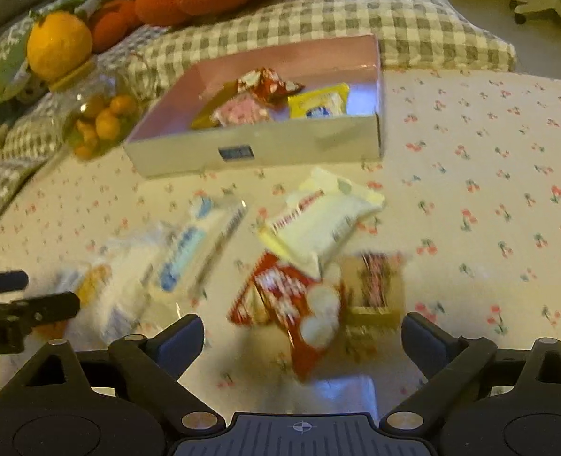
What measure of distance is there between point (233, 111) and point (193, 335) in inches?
10.82

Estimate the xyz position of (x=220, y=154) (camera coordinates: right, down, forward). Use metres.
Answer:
(-0.056, -0.067, 0.315)

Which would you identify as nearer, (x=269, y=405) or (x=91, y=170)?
(x=269, y=405)

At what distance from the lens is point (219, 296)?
0.764 feet

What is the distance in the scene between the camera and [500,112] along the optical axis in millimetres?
290

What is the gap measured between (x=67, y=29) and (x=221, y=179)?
1.034 ft

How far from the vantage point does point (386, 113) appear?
1.080 feet

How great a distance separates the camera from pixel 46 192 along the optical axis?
17.21 inches

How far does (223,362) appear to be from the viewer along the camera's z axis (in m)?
0.200

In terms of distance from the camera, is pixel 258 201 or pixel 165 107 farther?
pixel 165 107

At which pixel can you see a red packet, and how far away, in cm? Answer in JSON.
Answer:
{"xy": [288, 304], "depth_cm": 17.8}

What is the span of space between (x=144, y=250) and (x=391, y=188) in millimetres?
197

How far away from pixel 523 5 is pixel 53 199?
79.53 inches

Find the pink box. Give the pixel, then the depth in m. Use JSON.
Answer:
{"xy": [256, 147], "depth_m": 0.299}

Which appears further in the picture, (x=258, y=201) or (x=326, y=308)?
(x=258, y=201)

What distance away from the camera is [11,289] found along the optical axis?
24.1 cm

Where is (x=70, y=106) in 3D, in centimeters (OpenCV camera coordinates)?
(-30.5, -17.4, 41.7)

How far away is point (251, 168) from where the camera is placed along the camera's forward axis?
318mm

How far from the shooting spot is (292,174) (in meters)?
0.297
